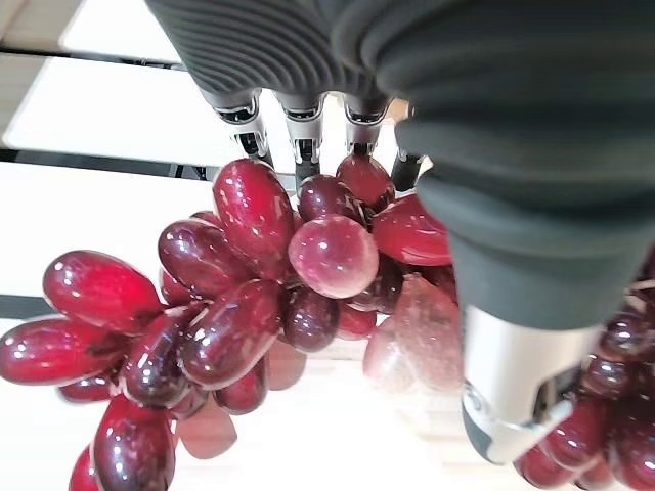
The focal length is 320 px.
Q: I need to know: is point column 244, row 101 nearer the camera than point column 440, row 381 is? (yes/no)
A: no
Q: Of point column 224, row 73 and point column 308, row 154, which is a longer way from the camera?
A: Point column 308, row 154 lies farther out.
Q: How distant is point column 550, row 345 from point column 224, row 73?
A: approx 99 millimeters
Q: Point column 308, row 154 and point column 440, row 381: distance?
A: Best guess: 107 millimeters.
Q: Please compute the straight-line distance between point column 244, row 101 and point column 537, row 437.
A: They're about 129 millimeters apart.
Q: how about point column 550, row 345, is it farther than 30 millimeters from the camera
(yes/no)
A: yes
